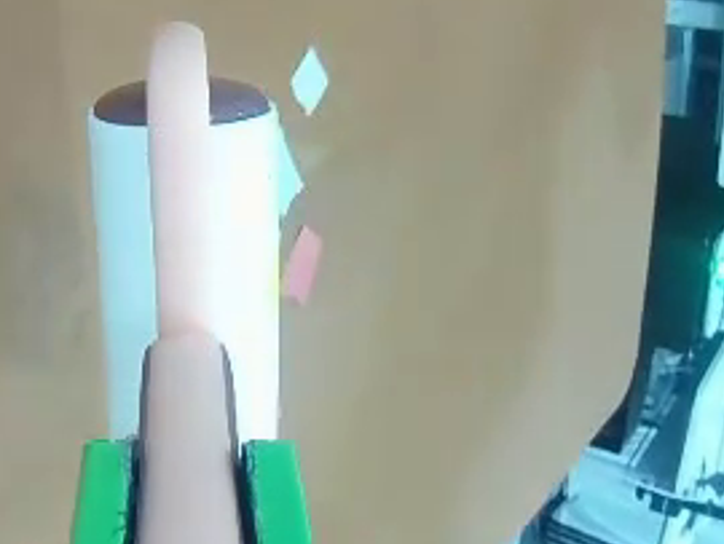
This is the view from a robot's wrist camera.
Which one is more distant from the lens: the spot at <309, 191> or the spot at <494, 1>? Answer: The spot at <494, 1>.
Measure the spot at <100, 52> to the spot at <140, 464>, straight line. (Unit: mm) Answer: 176 millimetres.
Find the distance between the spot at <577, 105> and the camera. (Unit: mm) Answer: 676 millimetres.
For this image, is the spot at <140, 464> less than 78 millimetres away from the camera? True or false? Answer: False.
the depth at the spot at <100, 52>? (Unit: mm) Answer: 283 millimetres.
